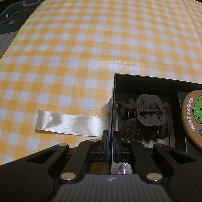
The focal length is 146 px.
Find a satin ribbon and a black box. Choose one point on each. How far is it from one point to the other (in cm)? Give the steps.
Satin ribbon: pixel (70, 123), depth ≈ 21.6 cm
Black box: pixel (152, 79), depth ≈ 19.1 cm
Difference across the image ≈ 13.5 cm
Depth difference = 21.6 - 19.1 = 2.5 cm
Total distance = √(difference across the image² + depth difference²) = √(13.5² + 2.5²) = 13.7 cm
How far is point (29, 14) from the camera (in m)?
0.576
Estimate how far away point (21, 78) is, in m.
0.243
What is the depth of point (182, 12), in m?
0.382
